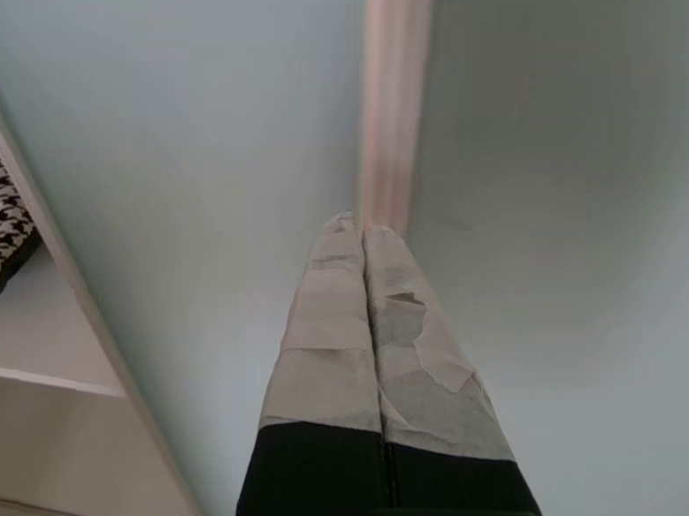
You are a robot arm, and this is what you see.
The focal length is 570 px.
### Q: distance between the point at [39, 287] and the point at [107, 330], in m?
0.29

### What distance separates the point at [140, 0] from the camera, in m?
0.19

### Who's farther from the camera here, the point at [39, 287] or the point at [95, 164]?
point at [39, 287]

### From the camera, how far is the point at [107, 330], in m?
0.34

